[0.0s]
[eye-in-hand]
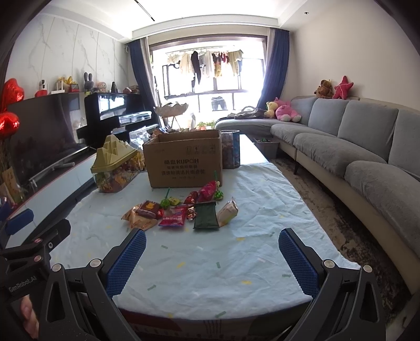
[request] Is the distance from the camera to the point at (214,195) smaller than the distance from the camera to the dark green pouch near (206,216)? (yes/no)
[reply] No.
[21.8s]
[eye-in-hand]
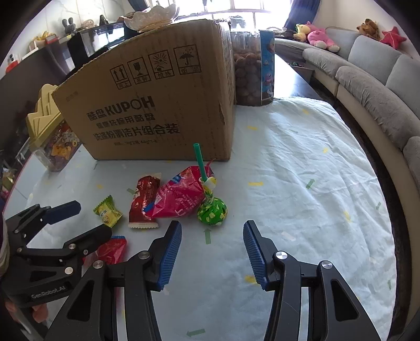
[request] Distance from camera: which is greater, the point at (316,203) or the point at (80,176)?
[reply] The point at (80,176).
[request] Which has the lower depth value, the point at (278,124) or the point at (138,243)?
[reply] The point at (138,243).
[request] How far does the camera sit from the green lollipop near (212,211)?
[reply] 0.13 m.
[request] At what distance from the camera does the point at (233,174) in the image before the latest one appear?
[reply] 0.56 m.
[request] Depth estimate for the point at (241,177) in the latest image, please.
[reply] 0.17 m.
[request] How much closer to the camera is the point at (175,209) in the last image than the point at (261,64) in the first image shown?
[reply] 2.87 m.
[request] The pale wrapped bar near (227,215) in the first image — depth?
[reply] 0.32 m.
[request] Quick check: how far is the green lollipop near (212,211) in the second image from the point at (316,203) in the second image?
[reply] 0.11 m.
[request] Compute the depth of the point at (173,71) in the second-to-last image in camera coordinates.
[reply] 3.57 m.
